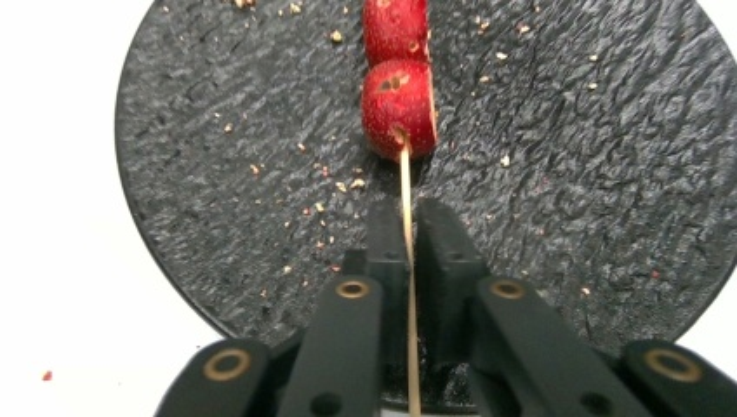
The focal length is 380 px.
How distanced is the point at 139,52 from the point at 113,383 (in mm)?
106

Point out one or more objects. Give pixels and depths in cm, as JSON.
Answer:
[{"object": "plate", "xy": [216, 174], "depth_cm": 11.9}]

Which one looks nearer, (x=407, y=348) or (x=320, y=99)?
(x=407, y=348)

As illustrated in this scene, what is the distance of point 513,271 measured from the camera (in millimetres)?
113

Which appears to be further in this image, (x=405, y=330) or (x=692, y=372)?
(x=405, y=330)

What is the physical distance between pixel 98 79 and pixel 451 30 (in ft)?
0.471

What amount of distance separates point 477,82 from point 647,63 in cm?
6.2

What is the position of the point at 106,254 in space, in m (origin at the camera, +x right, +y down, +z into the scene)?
(-0.088, 0.015, 0.125)

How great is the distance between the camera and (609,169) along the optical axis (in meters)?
0.126

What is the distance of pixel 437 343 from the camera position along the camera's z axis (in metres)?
0.077

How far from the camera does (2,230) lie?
0.128 meters

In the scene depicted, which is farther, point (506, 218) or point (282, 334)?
point (506, 218)

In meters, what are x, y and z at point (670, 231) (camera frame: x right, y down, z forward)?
(0.091, 0.007, 0.113)

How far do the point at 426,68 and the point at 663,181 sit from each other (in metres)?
0.086

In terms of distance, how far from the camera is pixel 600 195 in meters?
0.122

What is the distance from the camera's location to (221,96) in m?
0.131

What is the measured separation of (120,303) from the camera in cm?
12.0

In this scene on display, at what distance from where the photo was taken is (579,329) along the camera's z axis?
102mm
